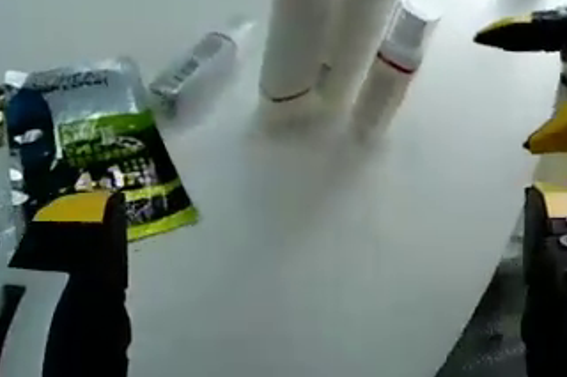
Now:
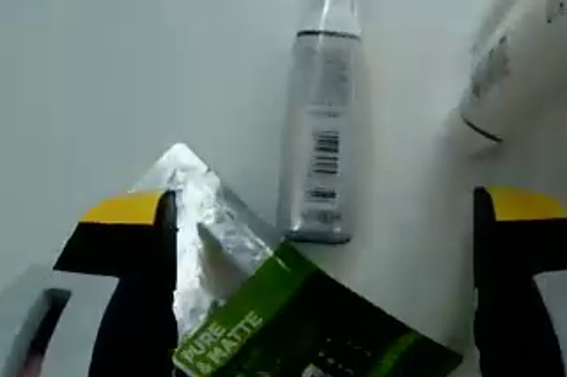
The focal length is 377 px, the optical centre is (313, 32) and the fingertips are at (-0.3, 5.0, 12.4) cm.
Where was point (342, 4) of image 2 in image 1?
[240, 31]
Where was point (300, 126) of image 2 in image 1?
[185, 56]
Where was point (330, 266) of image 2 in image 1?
[160, 127]
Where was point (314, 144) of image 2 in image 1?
[186, 62]
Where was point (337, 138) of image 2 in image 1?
[198, 65]
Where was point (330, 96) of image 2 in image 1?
[205, 51]
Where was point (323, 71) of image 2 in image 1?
[209, 44]
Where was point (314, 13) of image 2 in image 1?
[224, 29]
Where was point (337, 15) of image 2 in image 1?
[233, 33]
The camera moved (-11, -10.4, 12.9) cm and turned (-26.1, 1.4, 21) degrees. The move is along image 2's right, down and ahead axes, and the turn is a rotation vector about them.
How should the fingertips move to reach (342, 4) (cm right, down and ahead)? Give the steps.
In image 1: (240, 31)
Lens distortion: small
Corrected for the turn = (240, 31) rotated by (26.1, -1.4, -21) degrees = (194, -117)
Disparity in x = 194 - 342 = -148 px
Pixels from centre = 194 - 313 = -119 px
Depth = (focal length * move right - pixels from centre * move ahead) / disparity = (377 * (-11) - (-119) * 12.9) / (-148) = (-4147 - (-1535.1)) / (-148) = -2611.9 / (-148) = 17.6 cm
Right of the camera = (x - centre x) * depth / focal length = (342 - 313) * 17.6 / 377 = 1.4 cm
Down from the camera = (y - centre y) * depth / focal length = (4 - 32) * 17.6 / 377 = -1.3 cm
From the fingertips = (right, down, depth) - fingertips = (1.4, -1.3, 17.6) - (-0.3, 5.0, 12.4) = (1.7, -6.3, 5.2) cm
Would closing now pinch that exact spot? no
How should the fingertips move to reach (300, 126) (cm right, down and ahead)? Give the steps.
In image 1: (185, 56)
Lens distortion: small
Corrected for the turn = (185, 56) rotated by (26.1, -1.4, -21) degrees = (154, -69)
Disparity in y = -69 - 126 = -195 px
Pixels from centre = -69 - 32 = -101 px
Depth = (focal length * move down - pixels from centre * move ahead) / disparity = (377 * (-10.4) - (-101) * 12.9) / (-195) = (-3920.8 - (-1302.9)) / (-195) = -2617.9 / (-195) = 13.4 cm
Right of the camera = (x - centre x) * depth / focal length = (300 - 313) * 13.4 / 377 = -0.5 cm
Down from the camera = (y - centre y) * depth / focal length = (126 - 32) * 13.4 / 377 = 3.3 cm
From the fingertips = (right, down, depth) - fingertips = (-0.5, 3.3, 13.4) - (-0.3, 5.0, 12.4) = (-0.2, -1.7, 1.0) cm
Would closing now pinch that exact spot? maybe
